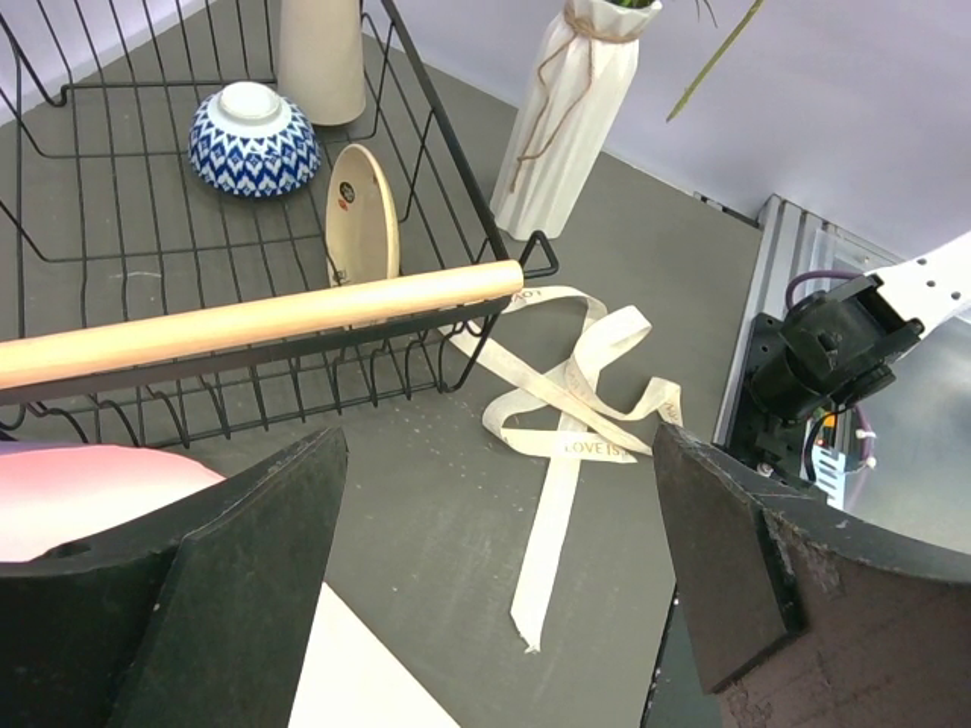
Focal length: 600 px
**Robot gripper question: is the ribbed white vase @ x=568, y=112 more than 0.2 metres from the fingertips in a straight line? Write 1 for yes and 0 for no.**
1

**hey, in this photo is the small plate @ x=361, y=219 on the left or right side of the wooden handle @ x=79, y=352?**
right

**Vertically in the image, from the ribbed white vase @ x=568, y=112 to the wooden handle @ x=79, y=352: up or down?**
down

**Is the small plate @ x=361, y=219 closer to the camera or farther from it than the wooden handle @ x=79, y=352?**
farther

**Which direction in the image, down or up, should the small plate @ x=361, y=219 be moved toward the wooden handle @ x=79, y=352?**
down

